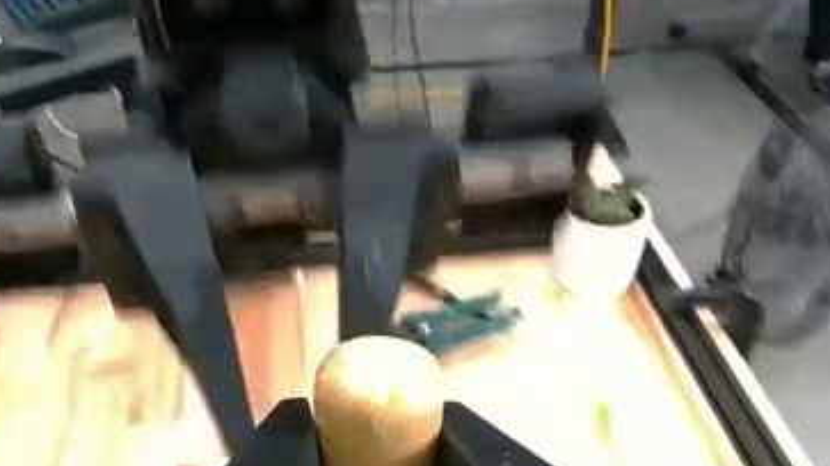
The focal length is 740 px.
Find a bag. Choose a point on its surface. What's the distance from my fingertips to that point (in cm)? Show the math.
Where the fingertips would meet: at (384, 426), depth ≈ 10.9 cm
Bag: at (796, 259), depth ≈ 157.6 cm
Ahead = object depth - fingertip depth = 157.6 - 10.9 = 146.7 cm
Right of the fingertips ≈ 102.8 cm
Down from the fingertips ≈ -10.7 cm
Distance = √(ahead² + right² + down²) = √(146.7² + 102.8² + (-10.7)²) = 179.5 cm
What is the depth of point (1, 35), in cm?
100.5
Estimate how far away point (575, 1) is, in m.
3.280
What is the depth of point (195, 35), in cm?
18.3
